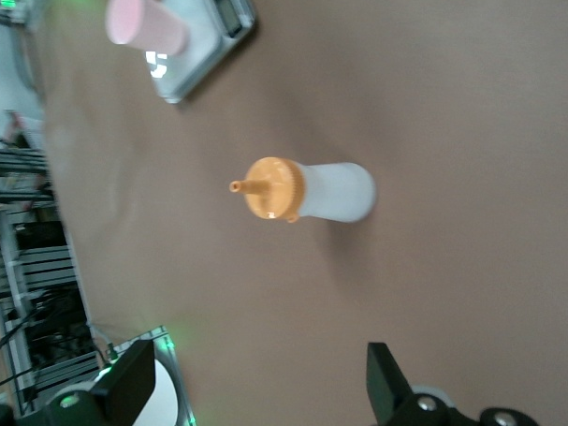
Q: Which of point (353, 140) and point (59, 124) is at the front, depth-wise?
A) point (59, 124)
B) point (353, 140)
A: B) point (353, 140)
Q: Which of point (58, 127) and point (491, 245) is at the front, depth-wise?
A) point (491, 245)
B) point (58, 127)
A: A) point (491, 245)
Q: Which of point (323, 114) and point (97, 252) is at the front, depth-wise?
A) point (323, 114)
B) point (97, 252)
A: A) point (323, 114)
Q: Estimate the camera's range to point (155, 151).
A) 651 millimetres
B) 1704 millimetres
C) 1053 millimetres
D) 2756 millimetres
A: A) 651 millimetres
Q: How far would I have to move to get from point (491, 245) to point (155, 151) in a straight line?
A) 292 millimetres
B) 547 millimetres
A: B) 547 millimetres
Q: Estimate how far point (353, 140) lies from point (97, 252) in the physical scene.
A) 617 millimetres
B) 334 millimetres
A: A) 617 millimetres
Q: Please compute the straight-line distance between point (58, 127) and point (59, 124).
A: 10 millimetres
